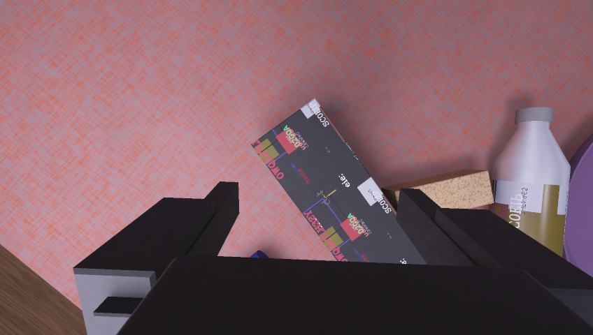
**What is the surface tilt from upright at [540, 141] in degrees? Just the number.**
56

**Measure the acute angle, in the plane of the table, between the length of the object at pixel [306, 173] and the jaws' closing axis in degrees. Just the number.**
52

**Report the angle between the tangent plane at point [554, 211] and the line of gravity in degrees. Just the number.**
90

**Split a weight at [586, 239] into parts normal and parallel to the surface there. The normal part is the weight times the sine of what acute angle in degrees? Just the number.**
90

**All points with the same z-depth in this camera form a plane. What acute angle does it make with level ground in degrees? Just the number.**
5

